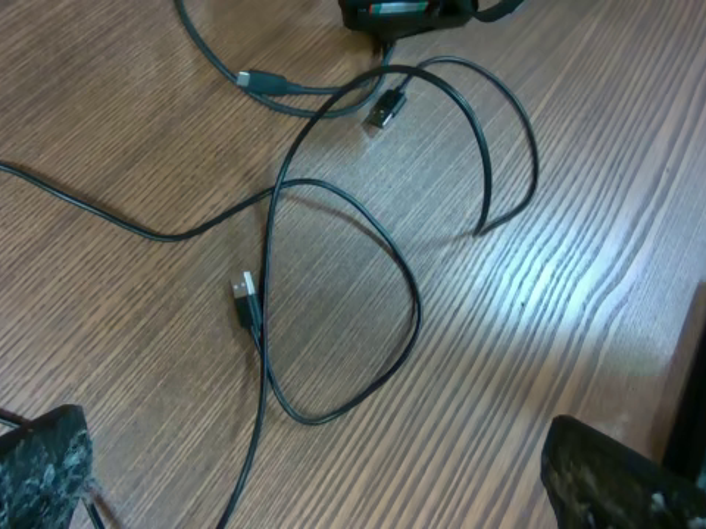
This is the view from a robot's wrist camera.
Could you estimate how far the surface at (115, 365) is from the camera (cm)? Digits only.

22.3

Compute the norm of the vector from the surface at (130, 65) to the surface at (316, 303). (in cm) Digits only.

16.8

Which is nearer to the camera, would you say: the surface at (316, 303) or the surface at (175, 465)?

surface at (175, 465)

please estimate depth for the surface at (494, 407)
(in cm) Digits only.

30.9

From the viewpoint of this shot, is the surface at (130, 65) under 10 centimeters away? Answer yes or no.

no

